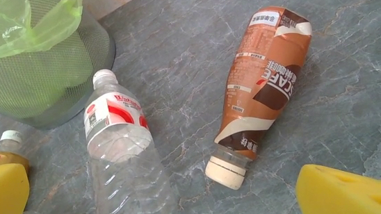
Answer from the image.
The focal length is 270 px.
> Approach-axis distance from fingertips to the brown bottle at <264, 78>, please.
It's 13.4 cm.
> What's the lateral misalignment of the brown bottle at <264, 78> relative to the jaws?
Close to 8.6 cm to the right.
